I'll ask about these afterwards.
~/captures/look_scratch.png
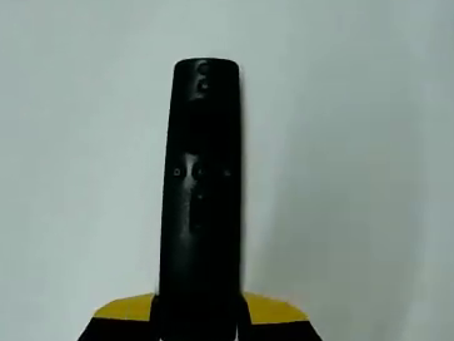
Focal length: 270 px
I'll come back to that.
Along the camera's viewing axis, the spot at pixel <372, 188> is fourteen centimetres out.
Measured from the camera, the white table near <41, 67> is sixteen centimetres away.
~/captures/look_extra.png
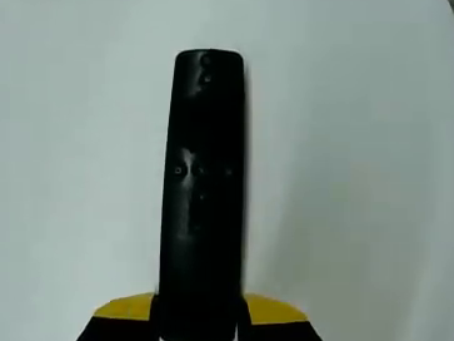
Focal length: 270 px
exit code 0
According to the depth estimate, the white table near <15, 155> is thirteen centimetres from the camera.
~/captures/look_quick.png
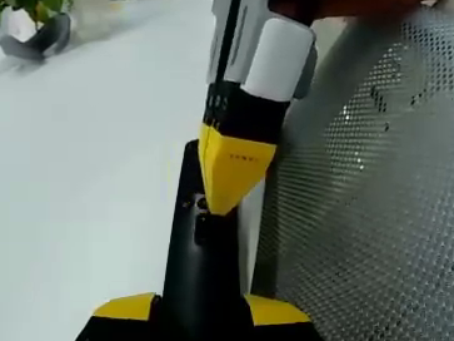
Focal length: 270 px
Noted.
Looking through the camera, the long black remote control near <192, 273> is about twelve centimetres away.
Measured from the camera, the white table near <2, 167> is nineteen centimetres away.
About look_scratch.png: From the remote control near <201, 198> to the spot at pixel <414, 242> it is fourteen centimetres.
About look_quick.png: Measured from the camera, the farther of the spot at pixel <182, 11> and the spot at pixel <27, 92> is the spot at pixel <182, 11>.
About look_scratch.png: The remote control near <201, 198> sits twelve centimetres from the camera.
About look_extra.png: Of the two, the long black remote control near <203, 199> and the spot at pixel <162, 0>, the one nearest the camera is the long black remote control near <203, 199>.
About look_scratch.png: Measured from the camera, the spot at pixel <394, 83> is sixteen centimetres away.
